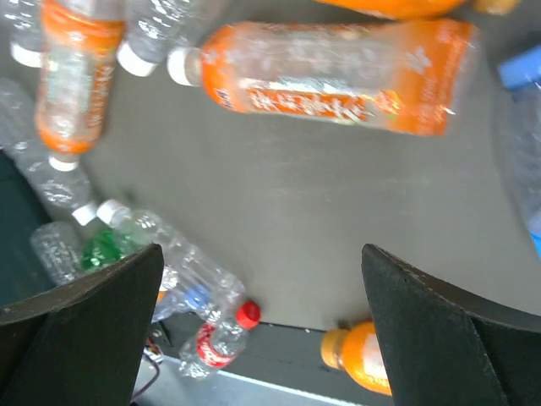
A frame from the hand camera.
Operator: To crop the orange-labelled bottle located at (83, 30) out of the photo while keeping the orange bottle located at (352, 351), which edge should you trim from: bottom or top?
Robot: top
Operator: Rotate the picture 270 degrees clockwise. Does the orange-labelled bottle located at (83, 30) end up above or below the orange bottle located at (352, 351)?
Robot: below
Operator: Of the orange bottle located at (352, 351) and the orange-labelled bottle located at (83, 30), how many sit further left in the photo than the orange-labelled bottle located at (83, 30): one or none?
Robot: none
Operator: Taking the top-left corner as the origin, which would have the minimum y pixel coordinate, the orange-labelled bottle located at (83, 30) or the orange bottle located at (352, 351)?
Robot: the orange-labelled bottle
